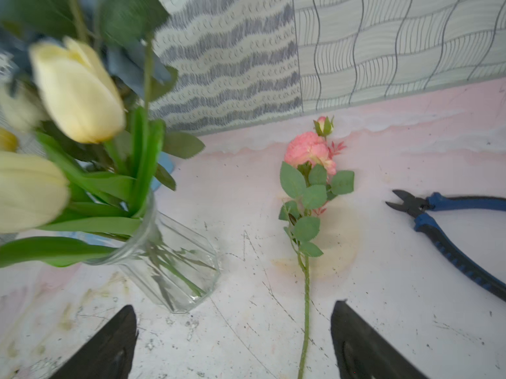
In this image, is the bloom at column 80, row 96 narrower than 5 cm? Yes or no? yes
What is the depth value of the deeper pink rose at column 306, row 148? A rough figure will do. 33 cm
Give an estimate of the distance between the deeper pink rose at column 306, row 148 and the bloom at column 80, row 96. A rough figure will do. 29 cm
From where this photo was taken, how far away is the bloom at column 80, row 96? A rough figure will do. 10 cm
